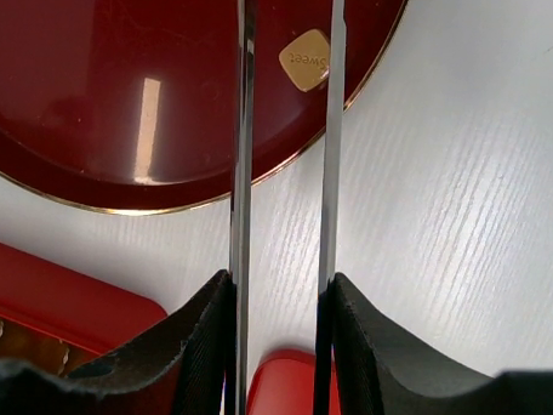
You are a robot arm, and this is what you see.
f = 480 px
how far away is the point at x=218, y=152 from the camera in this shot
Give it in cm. 26.3cm
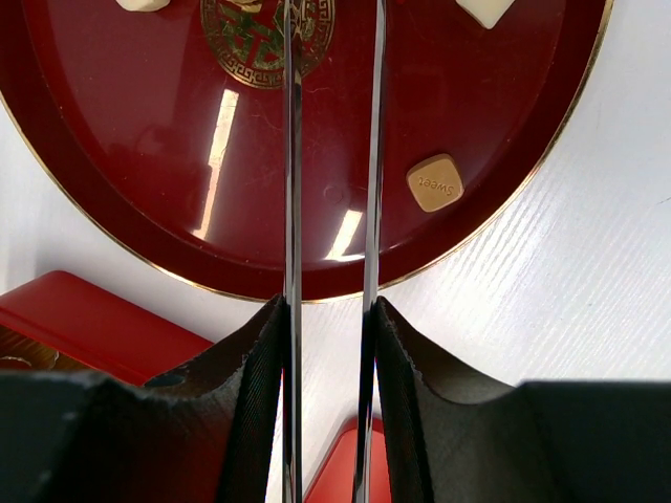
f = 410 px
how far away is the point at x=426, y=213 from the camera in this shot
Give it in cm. 22.3cm
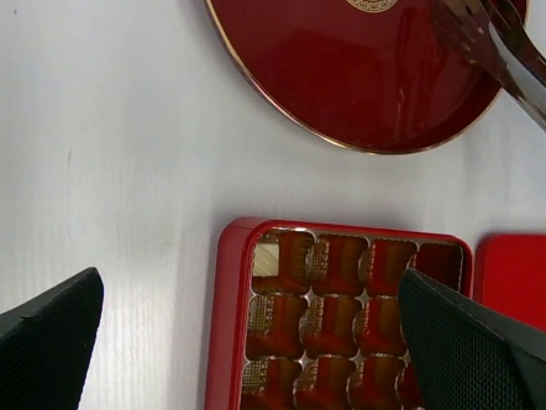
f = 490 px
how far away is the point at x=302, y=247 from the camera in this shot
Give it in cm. 34.4cm
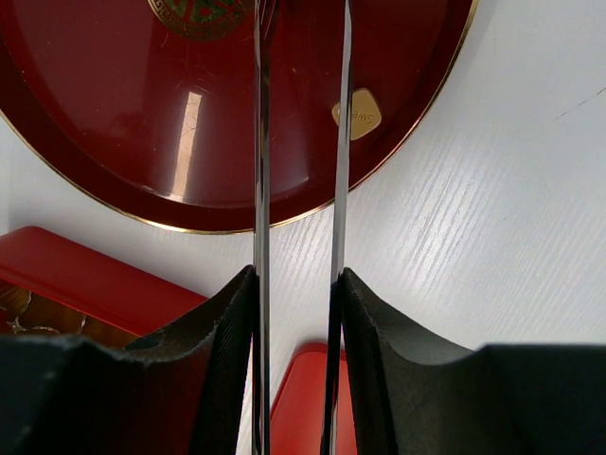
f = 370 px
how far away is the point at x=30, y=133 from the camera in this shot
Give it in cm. 23.8cm
